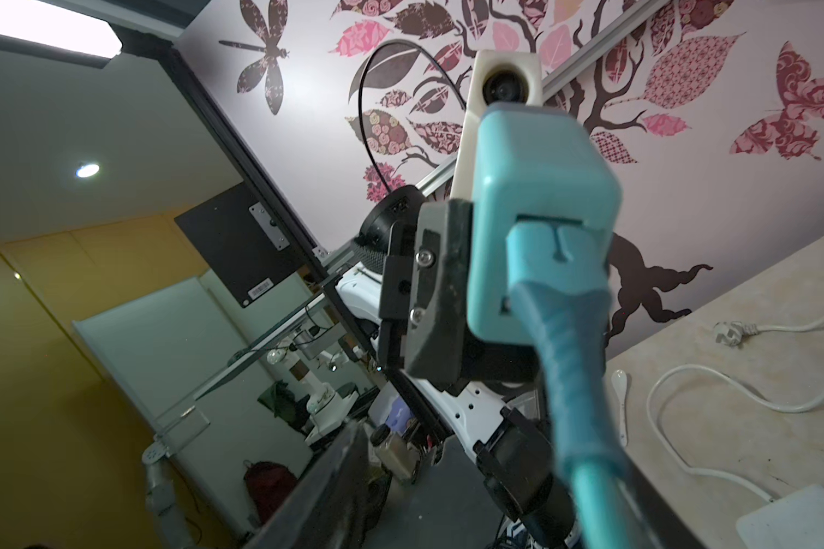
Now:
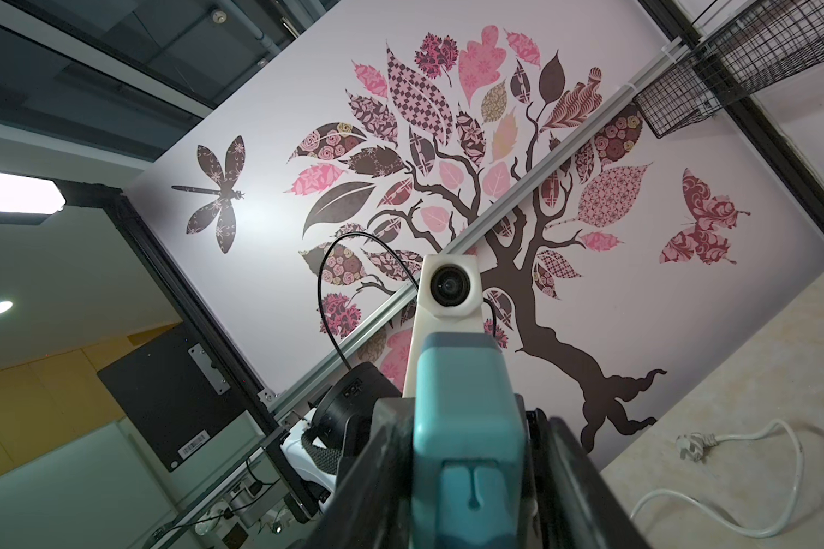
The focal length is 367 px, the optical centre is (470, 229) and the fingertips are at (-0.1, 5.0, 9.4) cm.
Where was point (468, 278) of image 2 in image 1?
[527, 83]
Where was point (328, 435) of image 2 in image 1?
[376, 243]
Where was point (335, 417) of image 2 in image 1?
[382, 229]
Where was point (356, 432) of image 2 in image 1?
[401, 238]
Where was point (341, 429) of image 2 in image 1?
[387, 237]
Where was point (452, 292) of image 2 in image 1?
[507, 98]
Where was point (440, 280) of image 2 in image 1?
[493, 85]
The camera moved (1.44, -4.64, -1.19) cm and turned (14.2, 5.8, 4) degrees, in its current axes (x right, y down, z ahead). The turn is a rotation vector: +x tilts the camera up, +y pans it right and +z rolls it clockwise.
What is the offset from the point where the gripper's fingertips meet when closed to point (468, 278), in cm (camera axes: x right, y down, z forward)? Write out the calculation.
Same point in image 1: (527, 83)
Lens distortion: small, but non-square pixels can throw off triangulation
Estimated depth ≈ 20.2 cm
Right of the camera ≈ -0.1 cm
Down from the camera ≈ 2.5 cm
From the fingertips = (right, down, depth) − fingertips = (-0.1, 2.5, 20.2) − (-0.1, 5.0, 9.4) = (0.0, -2.5, 10.8) cm
Between the fingers? no
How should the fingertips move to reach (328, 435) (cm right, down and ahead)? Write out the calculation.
Same point in image 1: (376, 243)
Lens distortion: small, but non-square pixels can throw off triangulation
Estimated depth ≈ 24.2 cm
Right of the camera ≈ -9.3 cm
Down from the camera ≈ 12.8 cm
From the fingertips = (right, down, depth) − fingertips = (-9.3, 12.8, 24.2) − (-0.1, 5.0, 9.4) = (-9.2, 7.8, 14.8) cm
Between the fingers? no
